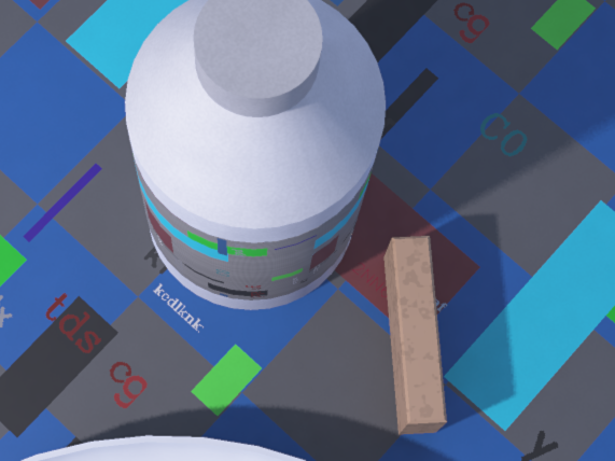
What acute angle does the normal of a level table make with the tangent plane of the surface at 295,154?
36 deg
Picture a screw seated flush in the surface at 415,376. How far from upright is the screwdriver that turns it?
0 deg
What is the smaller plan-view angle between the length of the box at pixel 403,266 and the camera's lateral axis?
86 deg
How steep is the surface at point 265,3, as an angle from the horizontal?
0 deg
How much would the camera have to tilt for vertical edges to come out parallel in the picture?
75 deg
